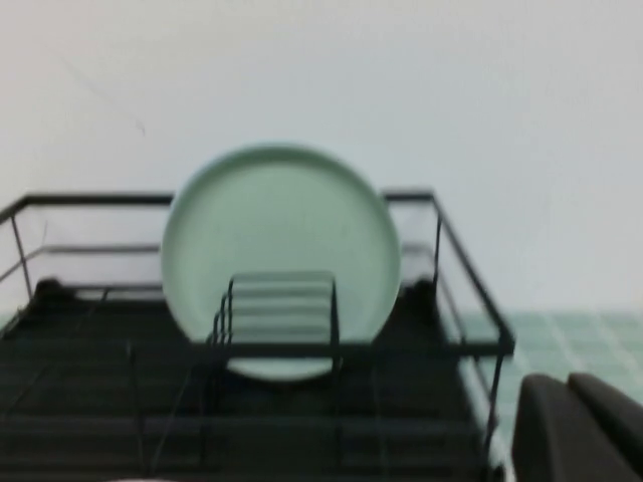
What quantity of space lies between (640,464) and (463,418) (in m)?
0.352

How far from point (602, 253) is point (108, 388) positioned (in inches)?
17.08

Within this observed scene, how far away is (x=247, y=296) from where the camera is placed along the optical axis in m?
0.469

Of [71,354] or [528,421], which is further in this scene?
[71,354]

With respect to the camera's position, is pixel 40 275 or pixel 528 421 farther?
pixel 40 275

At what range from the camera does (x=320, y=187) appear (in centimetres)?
46.3

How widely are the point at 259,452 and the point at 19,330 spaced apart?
10.76 inches

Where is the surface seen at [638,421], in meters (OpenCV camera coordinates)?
(0.049, 0.026, 0.092)

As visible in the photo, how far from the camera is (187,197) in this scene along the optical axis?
45.4 centimetres

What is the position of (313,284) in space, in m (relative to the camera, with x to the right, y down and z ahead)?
(0.000, 0.028, 0.467)

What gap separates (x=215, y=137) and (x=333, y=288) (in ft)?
0.562

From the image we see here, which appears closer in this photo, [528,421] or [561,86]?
[528,421]

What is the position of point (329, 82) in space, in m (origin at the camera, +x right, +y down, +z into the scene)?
(0.013, -0.134, 0.493)

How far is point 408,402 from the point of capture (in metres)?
0.433

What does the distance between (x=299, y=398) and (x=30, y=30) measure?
1.162ft

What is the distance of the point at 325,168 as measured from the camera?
0.457 meters

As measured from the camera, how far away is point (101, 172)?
53.0 centimetres

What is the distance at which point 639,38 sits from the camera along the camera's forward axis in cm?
47.1

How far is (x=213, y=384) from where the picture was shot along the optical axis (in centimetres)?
44.1

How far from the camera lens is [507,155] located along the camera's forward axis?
1.685 feet

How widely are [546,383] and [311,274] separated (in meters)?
0.364

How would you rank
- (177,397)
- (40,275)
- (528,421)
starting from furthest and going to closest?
(40,275), (177,397), (528,421)

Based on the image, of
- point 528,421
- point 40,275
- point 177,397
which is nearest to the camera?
point 528,421
